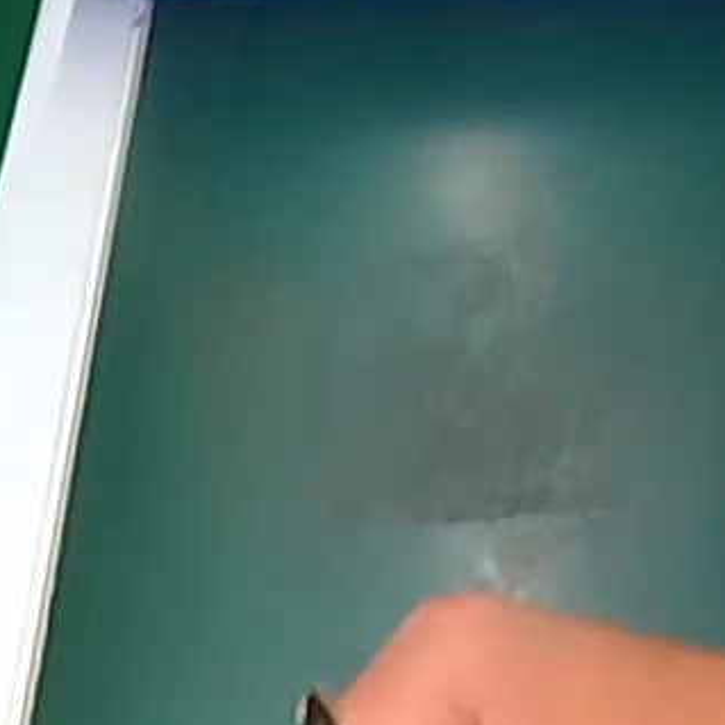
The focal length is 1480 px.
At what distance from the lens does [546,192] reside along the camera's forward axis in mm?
463

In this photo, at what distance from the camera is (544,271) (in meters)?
0.450

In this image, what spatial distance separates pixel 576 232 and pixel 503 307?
0.120ft

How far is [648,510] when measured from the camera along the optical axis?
0.399 metres

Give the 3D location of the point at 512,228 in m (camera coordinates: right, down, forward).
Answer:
(0.047, -0.042, 0.457)

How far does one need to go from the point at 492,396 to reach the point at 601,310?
4.8 cm

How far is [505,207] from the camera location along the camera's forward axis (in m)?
0.462

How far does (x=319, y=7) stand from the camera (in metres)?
0.534

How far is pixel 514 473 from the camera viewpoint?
40.8 cm

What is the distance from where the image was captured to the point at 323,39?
537mm

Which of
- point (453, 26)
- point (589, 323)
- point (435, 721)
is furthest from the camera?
point (453, 26)

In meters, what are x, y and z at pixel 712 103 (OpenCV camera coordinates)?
(0.119, -0.088, 0.494)

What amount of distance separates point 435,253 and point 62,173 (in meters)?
0.197

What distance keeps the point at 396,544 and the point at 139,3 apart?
24.3cm

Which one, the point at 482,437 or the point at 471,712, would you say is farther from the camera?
the point at 482,437

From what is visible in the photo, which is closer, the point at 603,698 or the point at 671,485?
the point at 603,698

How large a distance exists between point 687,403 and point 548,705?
0.553 feet

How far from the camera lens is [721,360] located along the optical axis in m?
0.428

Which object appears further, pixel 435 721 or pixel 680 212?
pixel 680 212

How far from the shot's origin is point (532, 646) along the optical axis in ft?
0.897

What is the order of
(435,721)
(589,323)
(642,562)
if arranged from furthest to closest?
(589,323), (642,562), (435,721)

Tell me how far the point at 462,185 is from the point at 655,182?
0.204 ft

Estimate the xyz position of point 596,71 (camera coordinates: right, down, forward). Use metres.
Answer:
(0.081, -0.100, 0.502)
